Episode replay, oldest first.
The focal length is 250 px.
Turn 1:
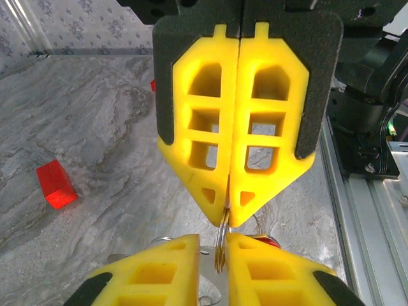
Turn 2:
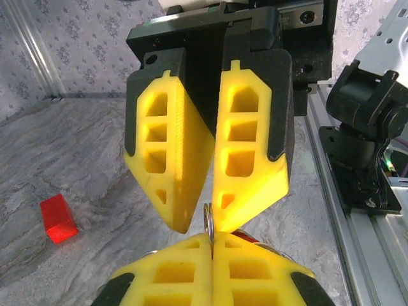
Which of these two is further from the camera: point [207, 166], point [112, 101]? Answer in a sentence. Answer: That's point [112, 101].
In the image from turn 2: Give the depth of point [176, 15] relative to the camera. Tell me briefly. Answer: 11.4 centimeters.
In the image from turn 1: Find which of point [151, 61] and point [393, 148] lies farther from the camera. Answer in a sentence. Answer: That would be point [151, 61].
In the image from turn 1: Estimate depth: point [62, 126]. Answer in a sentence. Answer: Its depth is about 44.6 centimeters.
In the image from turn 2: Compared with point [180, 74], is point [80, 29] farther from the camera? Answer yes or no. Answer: Yes
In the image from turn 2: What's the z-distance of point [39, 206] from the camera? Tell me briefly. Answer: About 38.0 centimeters.
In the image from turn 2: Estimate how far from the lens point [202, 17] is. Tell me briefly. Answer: Roughly 10.6 centimeters.
